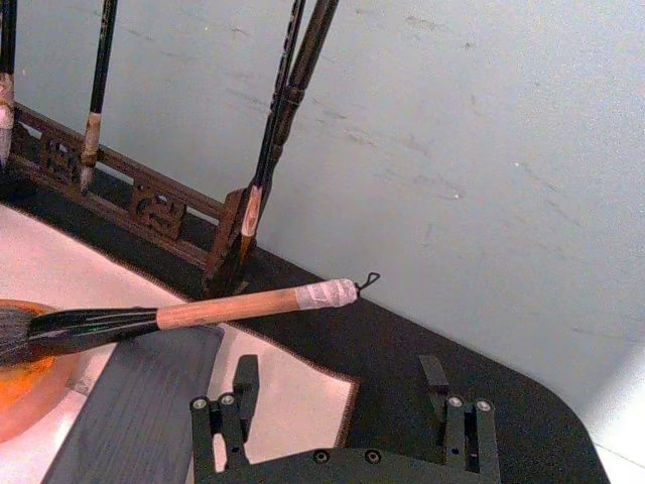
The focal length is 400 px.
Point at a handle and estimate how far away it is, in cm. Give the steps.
Pixel: (335, 292)
Edge pixels: (158, 316), (356, 290)
Size in pixels = sqrt((356 - 158)**2 + (316 - 290)**2) = 200 px
True size ~ 11.4 cm
Distance from the camera = focal length * true size / size in pixels = 400 * 11.4 / 200 = 22.8 cm
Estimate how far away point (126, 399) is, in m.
0.213
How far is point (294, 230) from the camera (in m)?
0.474
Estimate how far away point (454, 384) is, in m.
0.389
